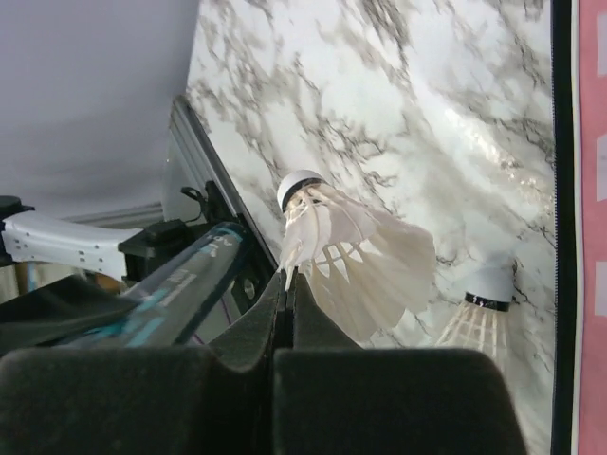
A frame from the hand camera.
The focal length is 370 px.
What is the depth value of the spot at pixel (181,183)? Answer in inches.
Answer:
28.1in
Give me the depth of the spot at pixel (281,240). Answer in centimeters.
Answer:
45.7cm
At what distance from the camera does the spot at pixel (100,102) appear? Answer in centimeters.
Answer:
60.5cm
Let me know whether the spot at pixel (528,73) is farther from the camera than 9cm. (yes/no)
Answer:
yes
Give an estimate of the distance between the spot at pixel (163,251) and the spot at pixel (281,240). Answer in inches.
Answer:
5.9in
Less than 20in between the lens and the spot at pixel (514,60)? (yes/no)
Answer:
yes
